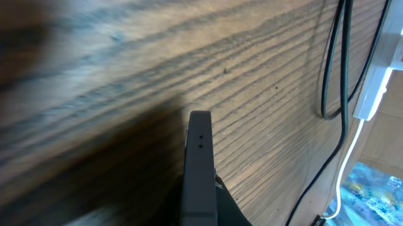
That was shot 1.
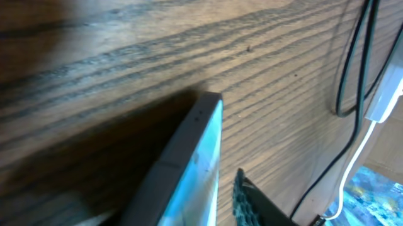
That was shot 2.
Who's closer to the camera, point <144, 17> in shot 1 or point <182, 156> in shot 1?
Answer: point <144, 17> in shot 1
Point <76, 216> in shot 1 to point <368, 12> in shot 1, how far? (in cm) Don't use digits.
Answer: thirty-three centimetres
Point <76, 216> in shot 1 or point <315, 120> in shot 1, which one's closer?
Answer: point <76, 216> in shot 1
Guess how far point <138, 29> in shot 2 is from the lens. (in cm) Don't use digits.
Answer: six centimetres
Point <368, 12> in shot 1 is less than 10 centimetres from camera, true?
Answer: no
